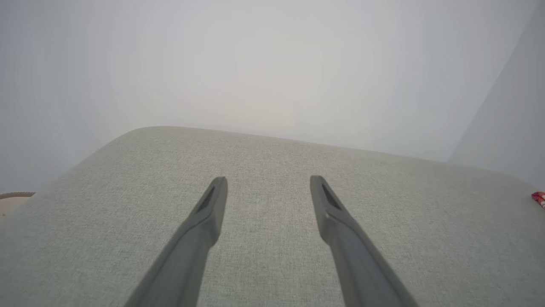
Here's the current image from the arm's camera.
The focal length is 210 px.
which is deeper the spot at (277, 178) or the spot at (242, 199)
The spot at (277, 178).

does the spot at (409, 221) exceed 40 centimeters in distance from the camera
Nope.

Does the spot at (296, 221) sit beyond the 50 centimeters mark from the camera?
Nope.

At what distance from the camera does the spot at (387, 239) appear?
26.0 centimeters.

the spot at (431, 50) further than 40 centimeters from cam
Yep.

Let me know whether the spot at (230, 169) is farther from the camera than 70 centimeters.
Nope.

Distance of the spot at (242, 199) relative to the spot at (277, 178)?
7.5 centimeters.

